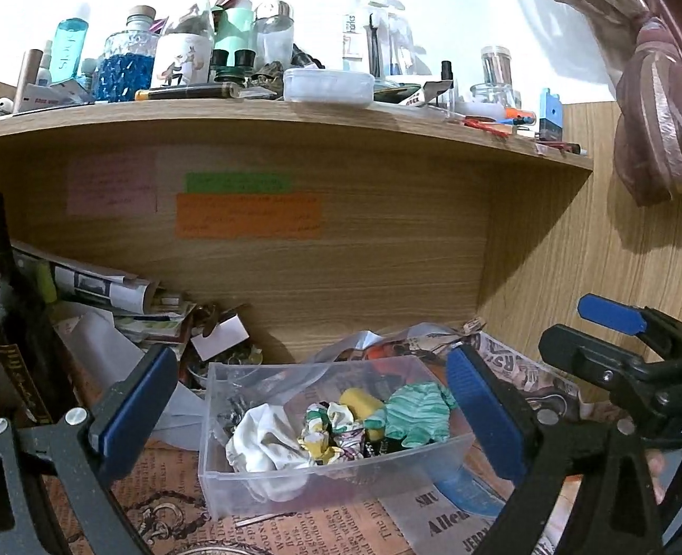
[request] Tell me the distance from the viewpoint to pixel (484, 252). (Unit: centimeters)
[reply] 56.2 centimeters
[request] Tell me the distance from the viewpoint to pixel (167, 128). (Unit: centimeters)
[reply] 22.2 centimeters
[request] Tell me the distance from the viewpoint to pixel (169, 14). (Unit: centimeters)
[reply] 18.6 centimeters
